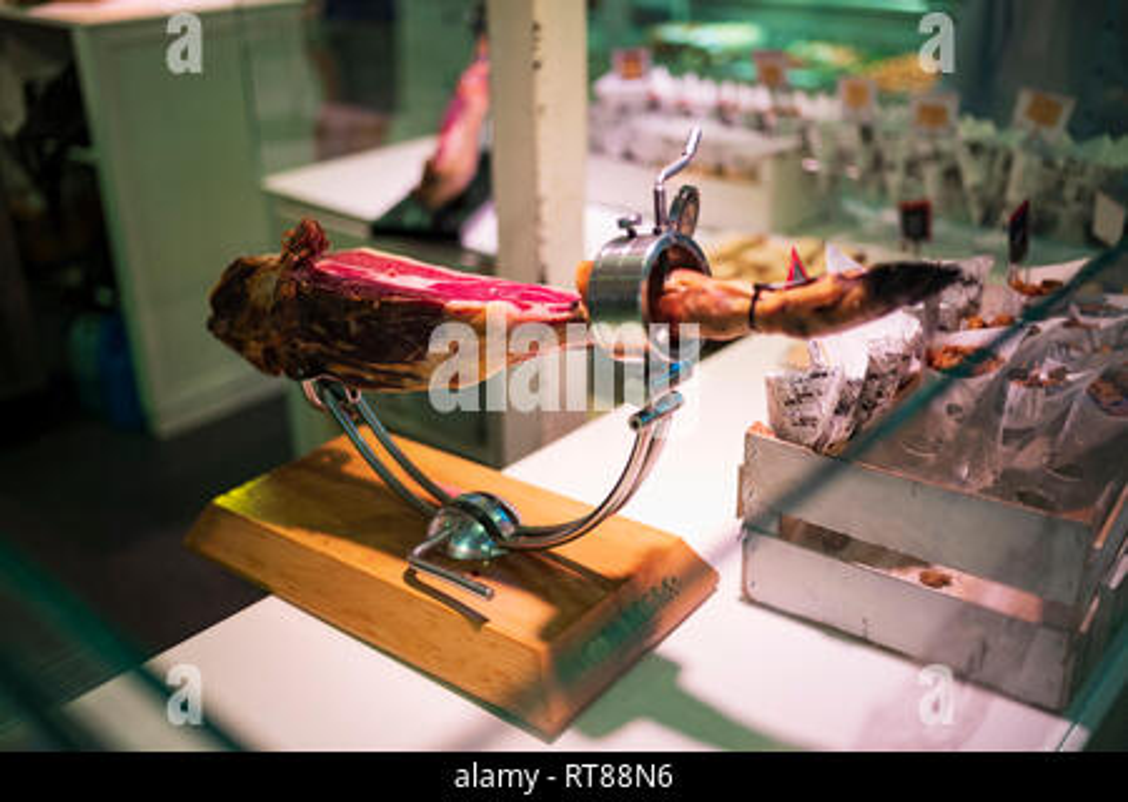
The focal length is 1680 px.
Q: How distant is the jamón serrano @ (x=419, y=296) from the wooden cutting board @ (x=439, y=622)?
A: ~26.1 centimeters
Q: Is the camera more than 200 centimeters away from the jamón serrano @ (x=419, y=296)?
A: no
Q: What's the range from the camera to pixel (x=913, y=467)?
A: 132.0 centimeters or so.
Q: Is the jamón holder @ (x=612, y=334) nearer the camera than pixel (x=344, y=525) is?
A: yes
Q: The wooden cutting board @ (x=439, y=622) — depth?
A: 133.9 centimeters or so.
